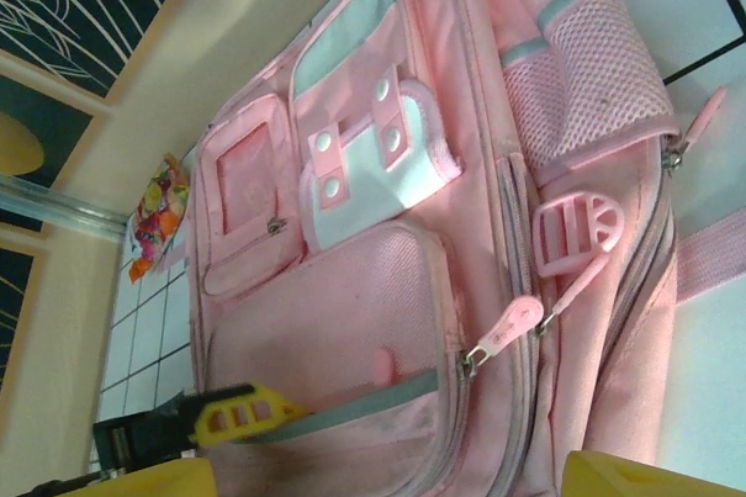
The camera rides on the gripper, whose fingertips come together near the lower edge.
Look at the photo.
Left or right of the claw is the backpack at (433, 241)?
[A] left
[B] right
B

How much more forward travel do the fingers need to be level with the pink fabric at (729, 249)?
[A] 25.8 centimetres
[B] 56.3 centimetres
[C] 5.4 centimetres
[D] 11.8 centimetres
D

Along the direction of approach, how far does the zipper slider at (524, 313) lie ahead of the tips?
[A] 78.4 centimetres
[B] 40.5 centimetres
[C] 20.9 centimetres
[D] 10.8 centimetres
D

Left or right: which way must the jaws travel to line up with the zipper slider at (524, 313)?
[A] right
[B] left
A

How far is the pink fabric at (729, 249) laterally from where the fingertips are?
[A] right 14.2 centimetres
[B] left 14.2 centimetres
A

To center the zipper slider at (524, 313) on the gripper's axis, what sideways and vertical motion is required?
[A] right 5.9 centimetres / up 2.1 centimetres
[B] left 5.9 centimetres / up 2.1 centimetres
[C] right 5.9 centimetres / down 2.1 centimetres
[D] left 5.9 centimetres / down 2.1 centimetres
C

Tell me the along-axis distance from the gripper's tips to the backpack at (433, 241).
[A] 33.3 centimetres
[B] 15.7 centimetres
B

